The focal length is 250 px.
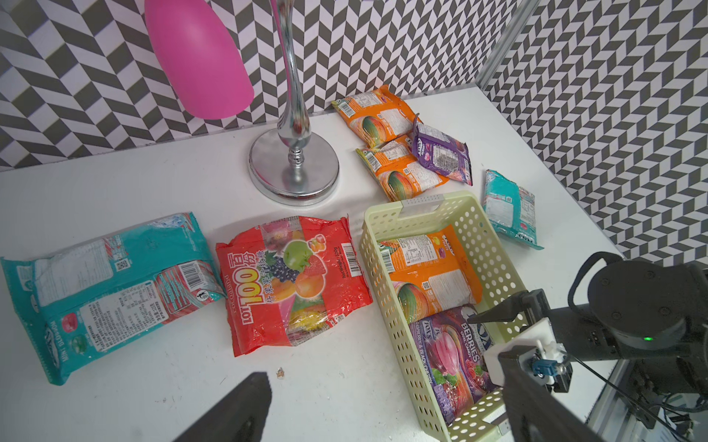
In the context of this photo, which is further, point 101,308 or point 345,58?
point 345,58

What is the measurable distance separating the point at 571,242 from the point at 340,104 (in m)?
0.60

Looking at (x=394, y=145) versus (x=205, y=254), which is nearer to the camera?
(x=205, y=254)

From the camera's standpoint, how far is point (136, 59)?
1.030 feet

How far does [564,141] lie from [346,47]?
2.068 feet

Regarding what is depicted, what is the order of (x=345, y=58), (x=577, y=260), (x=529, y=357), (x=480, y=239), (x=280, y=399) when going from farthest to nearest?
1. (x=577, y=260)
2. (x=345, y=58)
3. (x=480, y=239)
4. (x=280, y=399)
5. (x=529, y=357)

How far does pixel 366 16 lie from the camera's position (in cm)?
43.7

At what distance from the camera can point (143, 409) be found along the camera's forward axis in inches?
10.26

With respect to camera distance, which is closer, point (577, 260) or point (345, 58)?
point (345, 58)

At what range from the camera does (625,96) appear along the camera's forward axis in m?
0.57

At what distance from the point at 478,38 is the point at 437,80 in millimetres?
127

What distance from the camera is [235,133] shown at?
0.44 metres

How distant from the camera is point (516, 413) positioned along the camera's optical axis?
8.3 centimetres

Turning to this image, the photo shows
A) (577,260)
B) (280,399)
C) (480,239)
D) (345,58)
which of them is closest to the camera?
(280,399)

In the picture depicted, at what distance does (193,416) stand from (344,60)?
0.56 m

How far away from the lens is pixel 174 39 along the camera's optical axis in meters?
0.24

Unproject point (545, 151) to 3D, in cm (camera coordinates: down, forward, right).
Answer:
(-23.3, 73.7, 51.0)

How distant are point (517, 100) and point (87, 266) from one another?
98.3cm

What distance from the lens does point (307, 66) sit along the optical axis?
0.44 m

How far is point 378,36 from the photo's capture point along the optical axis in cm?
47.7

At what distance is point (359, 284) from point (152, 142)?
390mm

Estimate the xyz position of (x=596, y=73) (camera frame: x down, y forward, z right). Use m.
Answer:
(-0.364, 0.592, 0.532)

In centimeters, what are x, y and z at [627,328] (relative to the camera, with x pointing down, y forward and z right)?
(6.8, 19.2, 19.7)
